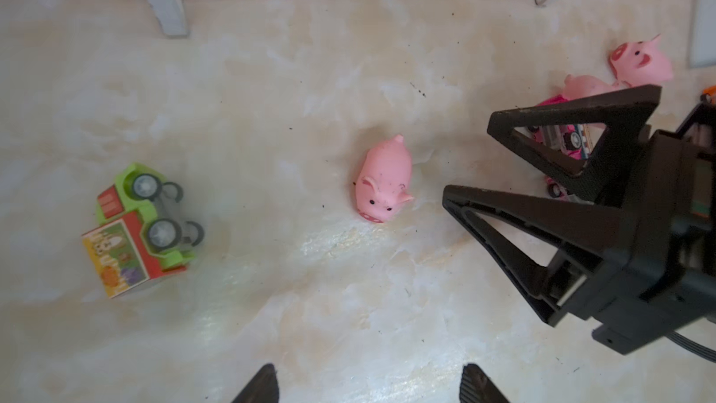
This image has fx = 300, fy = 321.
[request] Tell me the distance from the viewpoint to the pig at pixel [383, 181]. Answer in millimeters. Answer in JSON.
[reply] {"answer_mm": 172}
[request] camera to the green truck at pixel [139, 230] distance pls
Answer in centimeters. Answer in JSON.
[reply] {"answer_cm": 13.2}
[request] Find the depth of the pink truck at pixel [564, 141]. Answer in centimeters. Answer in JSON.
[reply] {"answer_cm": 21.8}
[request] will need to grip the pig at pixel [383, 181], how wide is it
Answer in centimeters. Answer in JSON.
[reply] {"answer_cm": 3.2}
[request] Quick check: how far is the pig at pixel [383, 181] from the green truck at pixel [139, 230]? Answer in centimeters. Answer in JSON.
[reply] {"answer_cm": 12.0}
